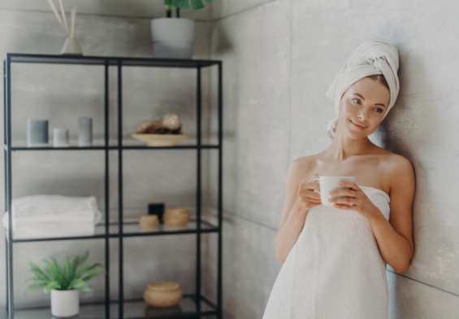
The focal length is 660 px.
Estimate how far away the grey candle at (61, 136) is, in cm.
302.3
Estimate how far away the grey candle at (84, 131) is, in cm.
308.2
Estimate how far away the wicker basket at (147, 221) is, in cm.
325.5
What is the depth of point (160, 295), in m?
3.283
